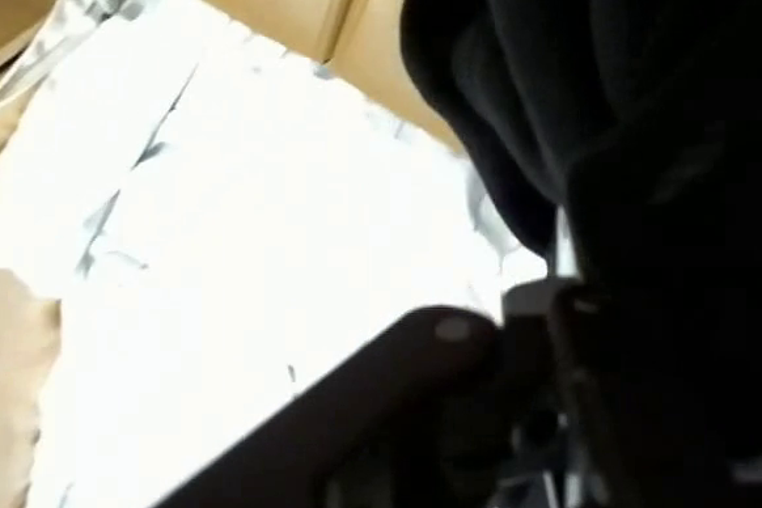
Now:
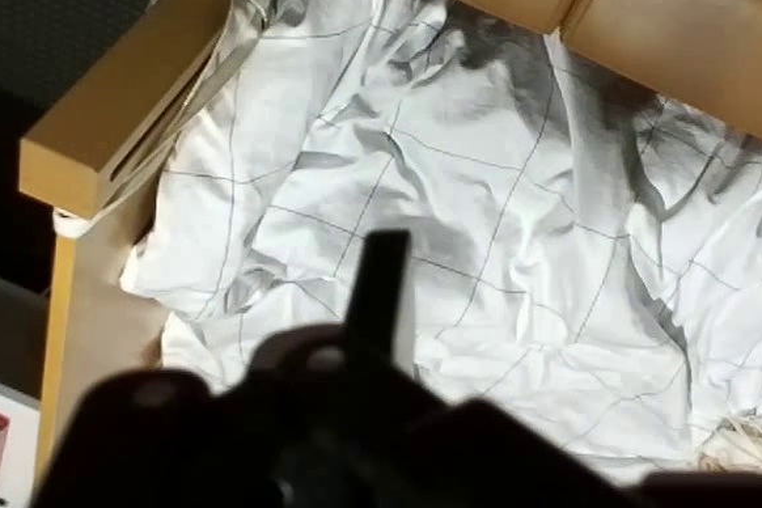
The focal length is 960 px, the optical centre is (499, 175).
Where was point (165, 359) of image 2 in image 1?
[62, 323]
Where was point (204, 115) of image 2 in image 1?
[37, 98]
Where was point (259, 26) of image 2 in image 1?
[98, 17]
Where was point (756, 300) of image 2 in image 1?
hidden
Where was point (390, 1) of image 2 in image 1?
hidden
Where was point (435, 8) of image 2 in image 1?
hidden
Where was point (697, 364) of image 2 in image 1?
hidden
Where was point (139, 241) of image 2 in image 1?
out of view
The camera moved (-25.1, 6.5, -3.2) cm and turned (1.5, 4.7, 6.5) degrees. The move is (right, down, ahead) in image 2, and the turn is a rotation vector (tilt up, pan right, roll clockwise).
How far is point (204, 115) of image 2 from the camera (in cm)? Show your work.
Same point in image 1: (37, 98)
Lens distortion: small
With the camera's turn undone = (37, 98) rotated by (-1.5, -4.7, -6.5) degrees = (-68, 180)
Disparity in x = -68 − 204 = -272 px
Pixels from centre = -68 − 499 = -567 px
Depth = (focal length × move right − pixels from centre × move ahead) / disparity = (960 × (-25.1) − (-567) × (-3.2)) / (-272) = (-24096 − 1814.4) / (-272) = -25910.4 / (-272) = 95.3 cm
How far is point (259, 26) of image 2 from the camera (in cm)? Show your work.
Same point in image 1: (98, 17)
Lens distortion: small
With the camera's turn undone = (98, 17) rotated by (-1.5, -4.7, -6.5) degrees = (-11, 89)
Disparity in x = -11 − 259 = -270 px
Pixels from centre = -11 − 499 = -510 px
Depth = (focal length × move right − pixels from centre × move ahead) / disparity = (960 × (-25.1) − (-510) × (-3.2)) / (-270) = (-24096 − 1632) / (-270) = -25728 / (-270) = 95.3 cm
